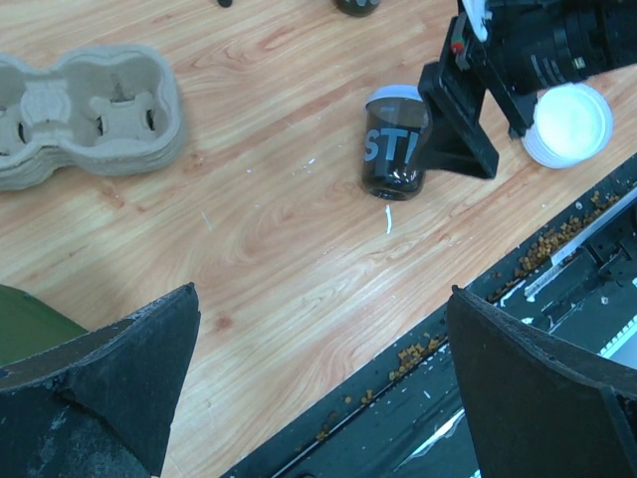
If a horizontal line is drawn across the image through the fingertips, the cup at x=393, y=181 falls above it.
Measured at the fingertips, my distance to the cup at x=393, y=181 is 29.8 cm.
